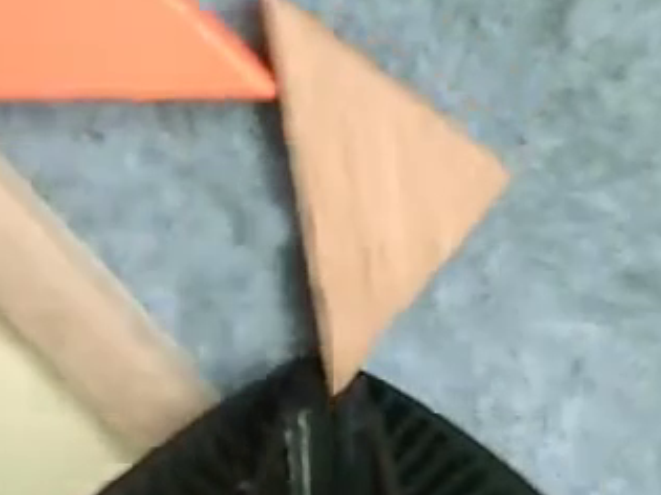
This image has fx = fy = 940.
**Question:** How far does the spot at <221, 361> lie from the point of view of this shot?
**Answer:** 12.2 centimeters

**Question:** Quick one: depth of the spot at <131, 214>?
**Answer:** 11.6 centimeters

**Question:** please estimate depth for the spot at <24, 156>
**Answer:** 11.3 centimeters

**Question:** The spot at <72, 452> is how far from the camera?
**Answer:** 12.6 centimeters

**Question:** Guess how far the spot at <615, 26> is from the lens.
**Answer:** 11.0 centimeters

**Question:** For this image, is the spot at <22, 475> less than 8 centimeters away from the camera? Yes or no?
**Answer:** no

